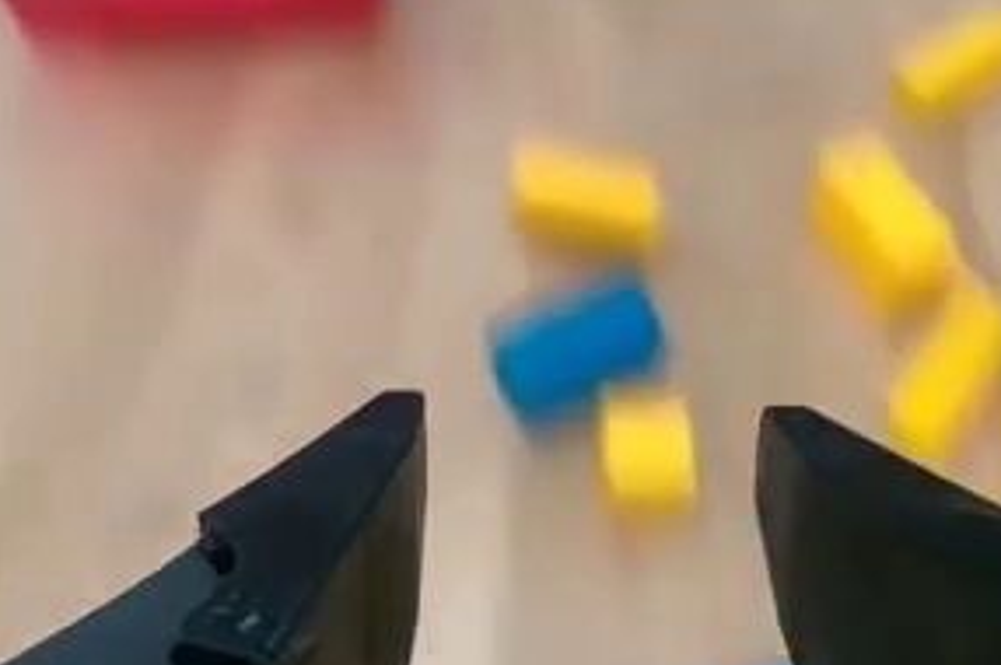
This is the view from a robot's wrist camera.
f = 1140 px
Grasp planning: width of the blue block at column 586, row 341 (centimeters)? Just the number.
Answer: 3.7
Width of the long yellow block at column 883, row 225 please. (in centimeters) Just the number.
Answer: 4.0
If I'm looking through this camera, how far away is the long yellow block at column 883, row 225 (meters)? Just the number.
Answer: 0.451
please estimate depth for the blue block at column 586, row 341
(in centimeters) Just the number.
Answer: 41.8
